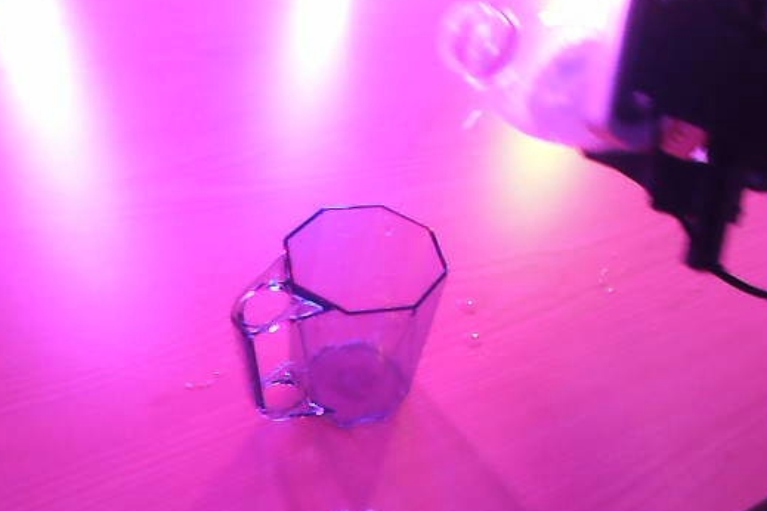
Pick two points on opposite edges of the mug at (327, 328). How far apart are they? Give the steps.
Physical size ≈ 12.4 cm
Opposite edges: (298, 416), (368, 206)
Apparent size = √((368 − 298)² + (416 − 206)²) = 221 px
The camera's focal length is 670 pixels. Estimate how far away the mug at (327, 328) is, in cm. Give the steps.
Depth = focal length × physical size ÷ apparent size = 670 × 12.4 ÷ 221 = 37.6 cm
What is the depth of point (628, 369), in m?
0.435
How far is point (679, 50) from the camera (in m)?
0.281
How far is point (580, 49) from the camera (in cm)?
29.9
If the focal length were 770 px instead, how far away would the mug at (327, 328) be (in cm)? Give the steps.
Depth = focal length × physical size ÷ apparent size = 770 × 12.4 ÷ 221 = 43.2 cm
